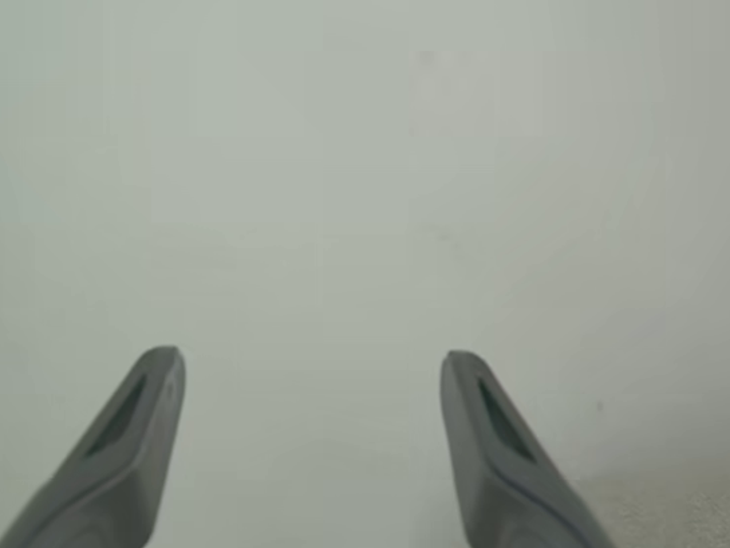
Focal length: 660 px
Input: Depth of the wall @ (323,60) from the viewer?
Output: It's about 55 centimetres away.
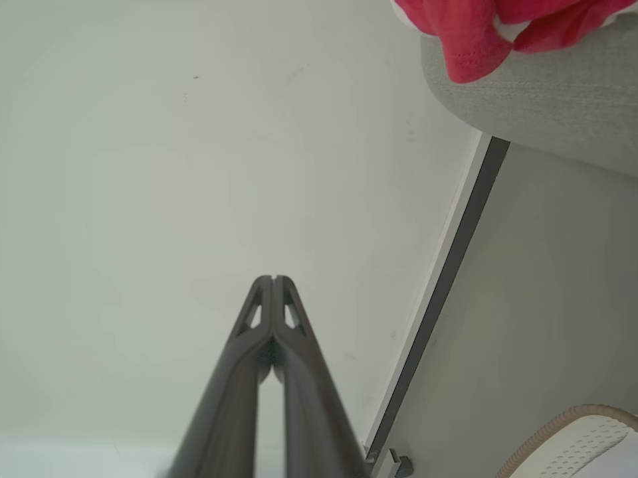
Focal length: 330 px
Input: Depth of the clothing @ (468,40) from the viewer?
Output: It's about 17 centimetres away.
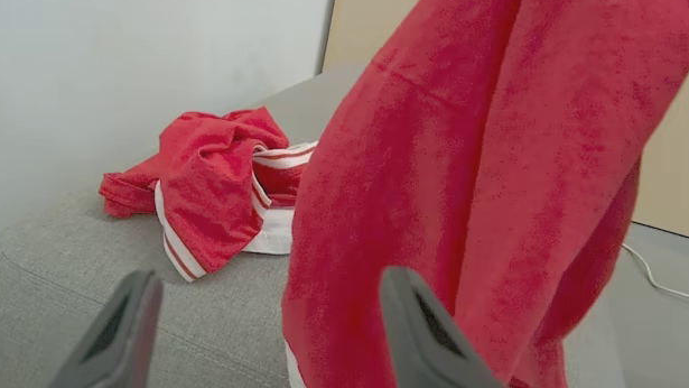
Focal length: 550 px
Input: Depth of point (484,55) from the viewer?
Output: It's about 23 centimetres away.
